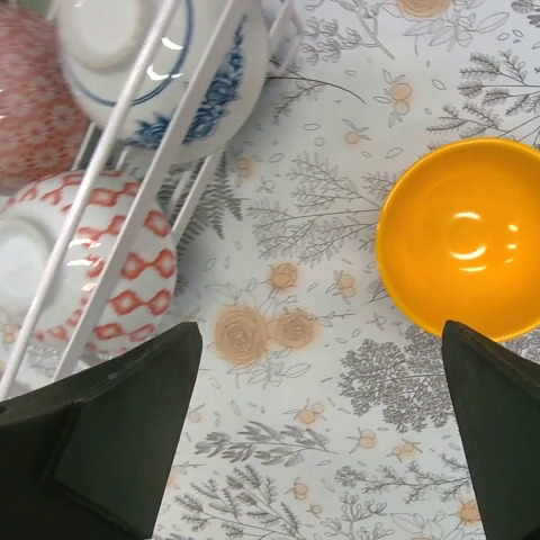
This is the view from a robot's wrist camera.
**Question:** Along the gripper's pointing direction, how far is the fingertip plane from the blue-and-white bowl located at (x=102, y=33)? No need to be exact. Write numbers in words.
**Answer:** thirteen centimetres

**Question:** Give me the depth of the red-and-white patterned bowl located at (x=15, y=248). No need to be exact. Write numbers in words.
**Answer:** twenty-three centimetres

**Question:** What is the distance that the fingertips are from the glossy orange bowl located at (x=483, y=231)? No need to be exact. Write numbers in words.
**Answer:** sixteen centimetres

**Question:** Quick one: lateral offset from the jaws to the red-and-white patterned bowl located at (x=15, y=248)? No need to be exact. Write numbers in words.
**Answer:** sixteen centimetres to the left

